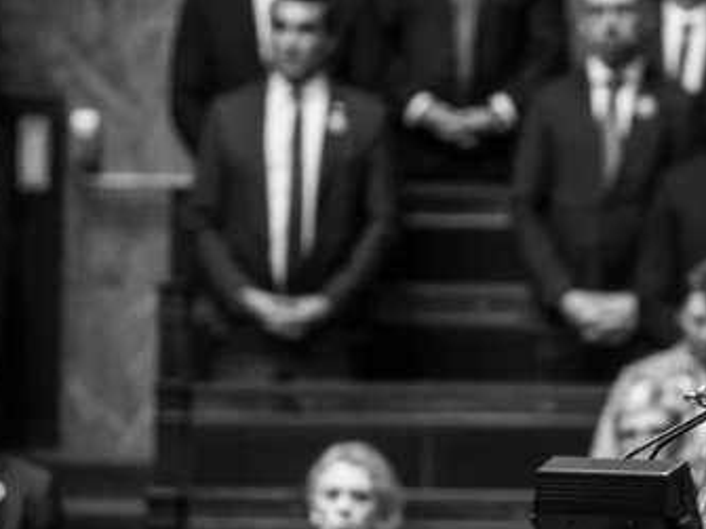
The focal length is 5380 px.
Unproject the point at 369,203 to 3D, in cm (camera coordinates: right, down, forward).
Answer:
(5, -18, 1627)

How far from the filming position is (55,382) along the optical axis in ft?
63.0

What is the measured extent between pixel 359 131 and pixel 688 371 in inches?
79.2

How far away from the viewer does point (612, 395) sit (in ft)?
47.7

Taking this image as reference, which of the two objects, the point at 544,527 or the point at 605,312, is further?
the point at 605,312

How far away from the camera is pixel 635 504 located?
6.70 meters

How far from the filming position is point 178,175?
19970mm

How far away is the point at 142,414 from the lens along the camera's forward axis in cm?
1948

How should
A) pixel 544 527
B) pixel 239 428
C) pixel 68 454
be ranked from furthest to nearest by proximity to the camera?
pixel 68 454
pixel 239 428
pixel 544 527

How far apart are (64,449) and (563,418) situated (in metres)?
4.17

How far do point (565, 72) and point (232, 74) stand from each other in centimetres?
108

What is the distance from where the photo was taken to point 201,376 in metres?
16.3

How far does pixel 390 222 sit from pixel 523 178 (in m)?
0.43

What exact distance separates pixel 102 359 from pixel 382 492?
5.86 m

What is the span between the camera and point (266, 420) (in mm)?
15510

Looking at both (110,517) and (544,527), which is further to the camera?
(110,517)

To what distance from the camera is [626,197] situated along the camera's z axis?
16.2 m

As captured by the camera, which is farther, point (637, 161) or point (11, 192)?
point (11, 192)

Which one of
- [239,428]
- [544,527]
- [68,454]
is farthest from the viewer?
[68,454]

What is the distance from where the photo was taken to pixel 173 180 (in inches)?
775

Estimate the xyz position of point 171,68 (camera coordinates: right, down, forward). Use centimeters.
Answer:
(-60, -65, 1795)

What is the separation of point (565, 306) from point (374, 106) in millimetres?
1037

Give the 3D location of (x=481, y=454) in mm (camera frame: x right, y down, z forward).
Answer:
(371, 547, 15536)
